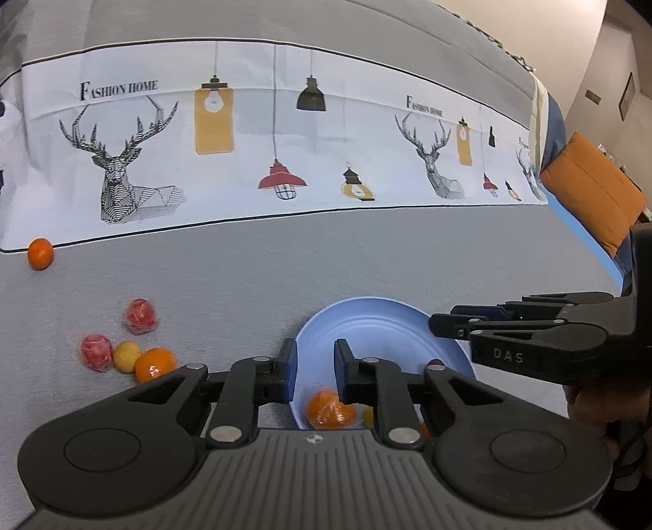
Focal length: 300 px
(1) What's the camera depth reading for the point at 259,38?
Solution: Its depth is about 0.380 m.
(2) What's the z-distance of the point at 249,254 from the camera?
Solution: About 0.356 m.
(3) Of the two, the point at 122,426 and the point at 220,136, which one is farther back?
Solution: It's the point at 220,136.
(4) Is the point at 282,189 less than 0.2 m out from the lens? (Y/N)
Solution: N
